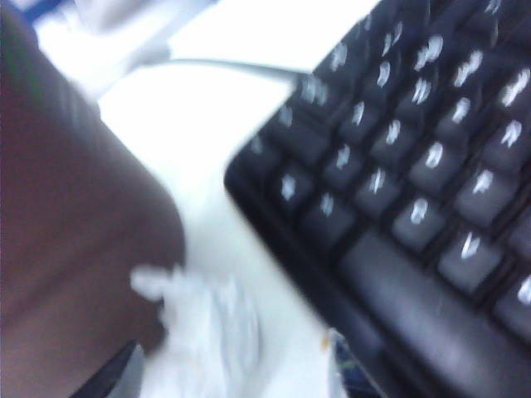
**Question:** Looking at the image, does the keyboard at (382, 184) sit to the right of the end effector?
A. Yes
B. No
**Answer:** A

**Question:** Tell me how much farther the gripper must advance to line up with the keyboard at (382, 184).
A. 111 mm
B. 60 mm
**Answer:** B

